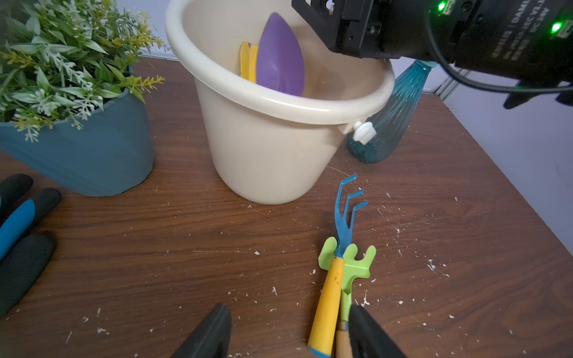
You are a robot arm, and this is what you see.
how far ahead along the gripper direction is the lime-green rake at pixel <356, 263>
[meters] I'd say 0.140m.
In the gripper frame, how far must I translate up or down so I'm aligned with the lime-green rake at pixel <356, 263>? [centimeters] Move 11.5cm down.
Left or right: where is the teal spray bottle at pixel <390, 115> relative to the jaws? My answer: right.
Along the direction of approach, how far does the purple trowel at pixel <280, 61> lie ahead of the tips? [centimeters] The purple trowel at pixel <280, 61> is 24.3cm ahead.
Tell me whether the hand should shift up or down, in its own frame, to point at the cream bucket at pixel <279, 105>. The gripper should go up.
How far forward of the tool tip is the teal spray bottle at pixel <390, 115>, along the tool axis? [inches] 11.6in in the pointing direction.
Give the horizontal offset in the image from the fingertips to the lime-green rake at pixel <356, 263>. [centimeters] For the lime-green rake at pixel <356, 263>: 9.5cm right.
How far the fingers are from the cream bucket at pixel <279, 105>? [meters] It's 0.118m.
